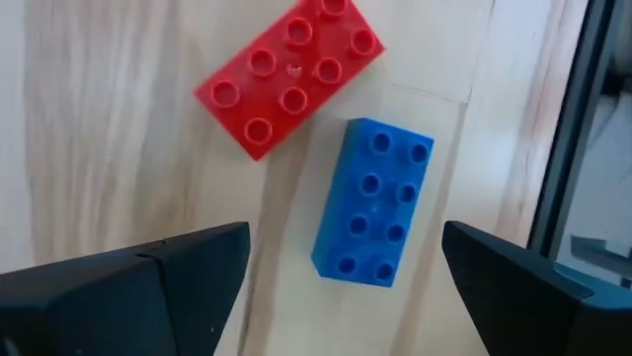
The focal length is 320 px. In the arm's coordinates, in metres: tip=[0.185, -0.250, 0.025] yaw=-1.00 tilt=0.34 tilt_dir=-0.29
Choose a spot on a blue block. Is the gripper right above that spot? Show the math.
Blue block: at (373, 202)
Where the gripper would land: (331, 222)
Offset right in the image: about 0.018 m
Offset up in the image: about 0.008 m
Image right, in the arm's axes = (cos(yaw), sin(yaw)) = (cos(-1.00), sin(-1.00)) = (0.540, -0.841)
Image up, in the arm's axes = (-sin(yaw), cos(yaw)) = (0.841, 0.540)
Move = offset right * image right + offset up * image up = 0.018 * (0.540, -0.841) + 0.008 * (0.841, 0.540) = (0.016, -0.011) m
New position = tip + move = (0.185, -0.250) + (0.016, -0.011) = (0.201, -0.261) m
Distance to move = sqrt(0.016^2 + (-0.011)^2) = 0.019 m
Lined up (within 0.02 m)? 0.019 < 0.02, so yes
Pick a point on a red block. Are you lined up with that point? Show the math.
Red block: at (289, 73)
Where the gripper would land: (331, 222)
Offset right in the image: about -0.016 m
Offset up in the image: about 0.056 m
Image right, in the arm's axes = (cos(yaw), sin(yaw)) = (cos(-1.00), sin(-1.00)) = (0.540, -0.841)
Image up, in the arm's axes = (-sin(yaw), cos(yaw)) = (0.841, 0.540)
Move = offset right * image right + offset up * image up = -0.016 * (0.540, -0.841) + 0.056 * (0.841, 0.540) = (0.038, 0.044) m
New position = tip + move = (0.185, -0.250) + (0.038, 0.044) = (0.223, -0.206) m
Distance to move = sqrt(0.038^2 + 0.044^2) = 0.058 m
Lined up (within 0.02 m)? 0.058 >= 0.02, so no
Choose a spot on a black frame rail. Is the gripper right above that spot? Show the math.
Black frame rail: at (583, 148)
Where the gripper would land: (331, 222)
Offset right in the image: about 0.150 m
Offset up in the image: about 0.027 m
Image right, in the arm's axes = (cos(yaw), sin(yaw)) = (cos(-1.00), sin(-1.00)) = (0.540, -0.841)
Image up, in the arm's axes = (-sin(yaw), cos(yaw)) = (0.841, 0.540)
Move = offset right * image right + offset up * image up = 0.150 * (0.540, -0.841) + 0.027 * (0.841, 0.540) = (0.104, -0.112) m
New position = tip + move = (0.185, -0.250) + (0.104, -0.112) = (0.289, -0.362) m
Distance to move = sqrt(0.104^2 + (-0.112)^2) = 0.153 m
Lined up (within 0.02 m)? 0.153 >= 0.02, so no
